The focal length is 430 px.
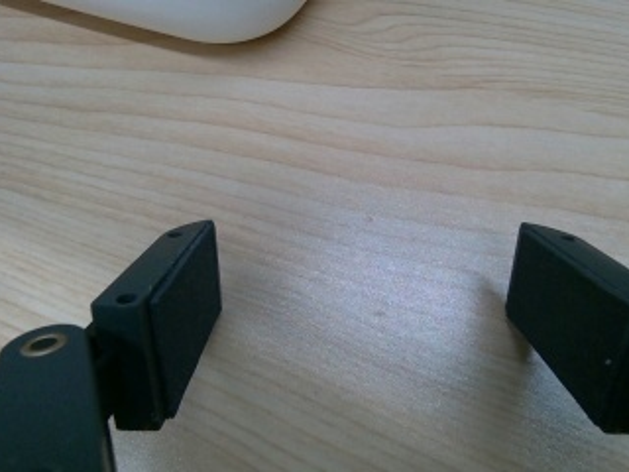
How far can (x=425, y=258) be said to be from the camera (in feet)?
0.354

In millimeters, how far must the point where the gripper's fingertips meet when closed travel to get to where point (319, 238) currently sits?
13

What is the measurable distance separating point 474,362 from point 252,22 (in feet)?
0.386

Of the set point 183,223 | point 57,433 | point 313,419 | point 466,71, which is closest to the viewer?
point 57,433

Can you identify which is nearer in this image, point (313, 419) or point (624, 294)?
point (624, 294)

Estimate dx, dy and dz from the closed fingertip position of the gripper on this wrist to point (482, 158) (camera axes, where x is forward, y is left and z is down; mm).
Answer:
(11, -36, -29)

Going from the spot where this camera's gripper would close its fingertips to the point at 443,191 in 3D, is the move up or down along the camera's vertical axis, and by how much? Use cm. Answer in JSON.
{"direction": "up", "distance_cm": 1.9}

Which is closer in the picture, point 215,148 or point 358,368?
point 358,368

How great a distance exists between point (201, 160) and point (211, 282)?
0.050 meters

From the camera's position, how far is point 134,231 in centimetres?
11.5

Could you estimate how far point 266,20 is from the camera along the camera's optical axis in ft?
0.446

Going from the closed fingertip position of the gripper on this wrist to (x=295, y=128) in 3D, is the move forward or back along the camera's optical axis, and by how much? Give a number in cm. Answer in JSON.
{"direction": "forward", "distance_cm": 1.8}

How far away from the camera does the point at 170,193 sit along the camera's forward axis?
4.73 inches

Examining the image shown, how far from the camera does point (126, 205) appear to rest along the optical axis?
0.389ft

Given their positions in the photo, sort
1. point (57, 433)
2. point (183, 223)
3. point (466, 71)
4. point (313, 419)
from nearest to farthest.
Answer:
point (57, 433) → point (313, 419) → point (183, 223) → point (466, 71)

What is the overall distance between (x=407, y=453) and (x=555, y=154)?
0.094 metres

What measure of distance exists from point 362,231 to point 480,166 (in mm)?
41

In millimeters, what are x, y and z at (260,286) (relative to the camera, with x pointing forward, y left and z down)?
(106, 13, 12)

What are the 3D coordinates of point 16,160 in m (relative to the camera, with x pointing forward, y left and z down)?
(0.127, 0.087, -0.022)

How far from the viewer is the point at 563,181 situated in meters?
0.118

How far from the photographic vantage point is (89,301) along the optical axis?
10.6cm

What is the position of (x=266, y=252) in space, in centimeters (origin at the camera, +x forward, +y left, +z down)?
(11.0, 1.2, 0.4)

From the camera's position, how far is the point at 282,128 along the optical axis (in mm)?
130

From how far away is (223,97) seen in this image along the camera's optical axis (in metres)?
0.137

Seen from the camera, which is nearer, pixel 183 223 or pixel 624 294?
pixel 624 294

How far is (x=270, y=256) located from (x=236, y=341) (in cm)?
2.3

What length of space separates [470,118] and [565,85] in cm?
3.7
